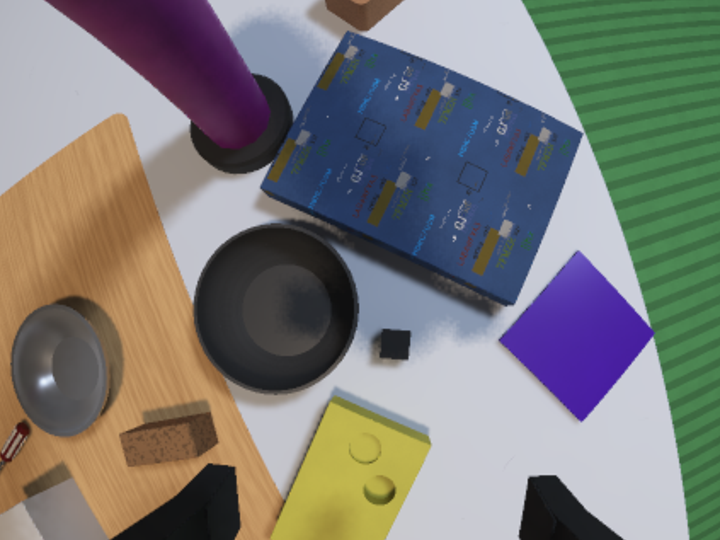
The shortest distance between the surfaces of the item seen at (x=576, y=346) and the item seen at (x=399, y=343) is 7.2 centimeters.
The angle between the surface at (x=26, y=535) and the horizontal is 0°.
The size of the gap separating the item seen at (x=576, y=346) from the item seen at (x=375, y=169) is 1.4 centimeters.
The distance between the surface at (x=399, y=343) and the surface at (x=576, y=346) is 14.7 centimeters.
